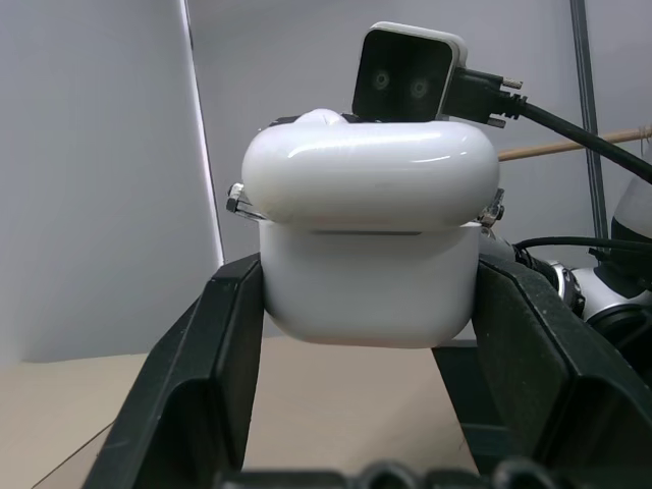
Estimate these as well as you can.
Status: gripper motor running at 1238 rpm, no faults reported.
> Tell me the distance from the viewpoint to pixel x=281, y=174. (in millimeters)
around 72 mm
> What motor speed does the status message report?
1238 rpm
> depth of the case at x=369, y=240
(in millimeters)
around 85 mm
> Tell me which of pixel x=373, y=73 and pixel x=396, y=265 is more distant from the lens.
pixel x=373, y=73
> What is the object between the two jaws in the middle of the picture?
A glossy white case, like an earbud case
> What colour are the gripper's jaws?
Black
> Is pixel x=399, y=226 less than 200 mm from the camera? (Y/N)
Y
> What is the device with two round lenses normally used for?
Capturing images, as a camera
